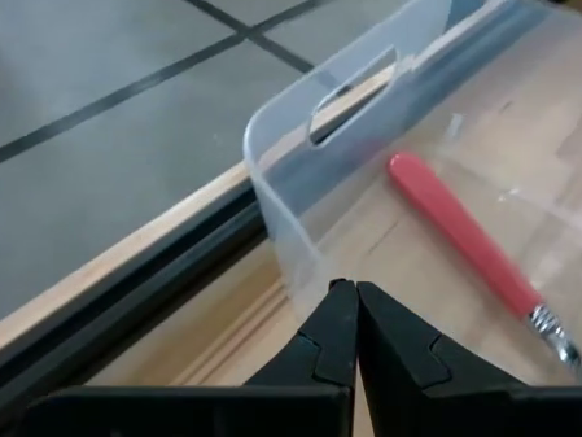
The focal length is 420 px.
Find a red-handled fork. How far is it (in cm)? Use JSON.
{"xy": [481, 256], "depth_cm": 17.9}
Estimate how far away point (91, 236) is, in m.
1.187
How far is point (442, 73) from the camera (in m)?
0.247
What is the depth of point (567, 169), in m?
0.220
